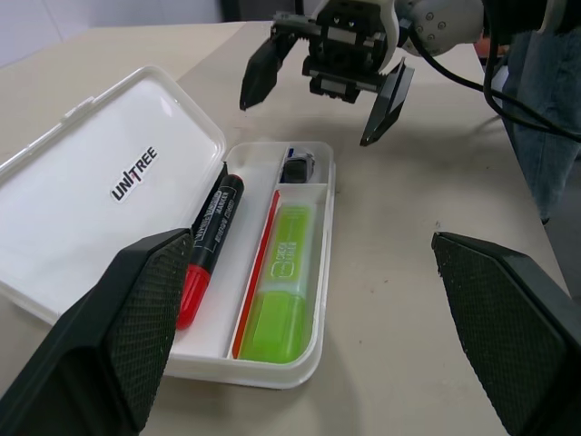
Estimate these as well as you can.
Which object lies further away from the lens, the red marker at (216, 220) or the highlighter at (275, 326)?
the red marker
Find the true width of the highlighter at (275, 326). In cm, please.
~2.8 centimeters
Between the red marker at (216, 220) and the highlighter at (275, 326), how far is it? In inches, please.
~3.3 inches
